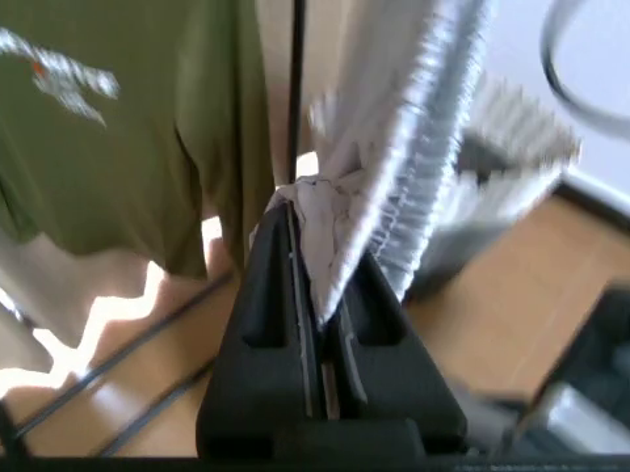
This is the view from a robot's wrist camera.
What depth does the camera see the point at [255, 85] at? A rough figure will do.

0.33 metres

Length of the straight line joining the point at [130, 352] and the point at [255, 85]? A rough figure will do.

0.84 metres

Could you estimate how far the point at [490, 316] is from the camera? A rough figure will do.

1.16 metres

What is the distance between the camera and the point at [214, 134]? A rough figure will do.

0.36 metres

